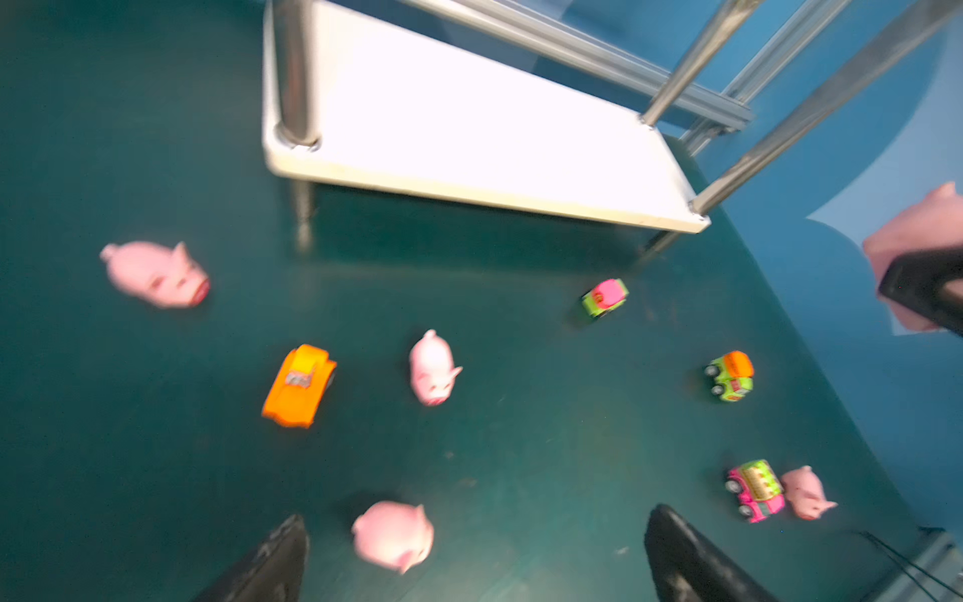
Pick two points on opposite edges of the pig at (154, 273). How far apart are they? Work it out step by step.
Physical size ≈ 3.6 cm
Opposite edges: (154, 244), (154, 304)
Apparent size = 304 - 244 = 60 px
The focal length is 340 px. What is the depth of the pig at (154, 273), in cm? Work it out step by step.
Depth = focal length · physical size / apparent size = 340 · 3.6 / 60 = 20.4 cm
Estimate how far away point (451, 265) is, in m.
0.327
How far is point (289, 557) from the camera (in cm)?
8.5
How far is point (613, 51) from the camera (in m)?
0.486
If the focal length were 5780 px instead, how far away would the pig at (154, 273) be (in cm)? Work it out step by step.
Depth = focal length · physical size / apparent size = 5780 · 3.6 / 60 = 346.8 cm
